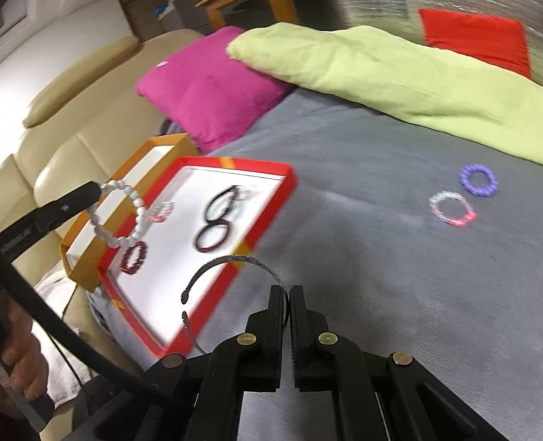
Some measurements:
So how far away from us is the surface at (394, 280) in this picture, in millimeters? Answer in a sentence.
From the lens, the surface at (394, 280) is about 192 millimeters away.

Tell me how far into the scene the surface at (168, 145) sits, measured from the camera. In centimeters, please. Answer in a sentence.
From the viewpoint of this photo, the surface at (168, 145) is 50.4 centimeters away.

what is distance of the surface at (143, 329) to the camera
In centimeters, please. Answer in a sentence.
From the lens, the surface at (143, 329) is about 23.6 centimeters away.

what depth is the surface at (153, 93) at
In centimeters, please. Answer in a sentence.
The distance from the camera to the surface at (153, 93) is 49.6 centimeters.

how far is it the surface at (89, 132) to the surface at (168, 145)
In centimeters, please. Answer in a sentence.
As the crow flies, the surface at (89, 132) to the surface at (168, 145) is 29.1 centimeters.

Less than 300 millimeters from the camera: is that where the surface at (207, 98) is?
nope

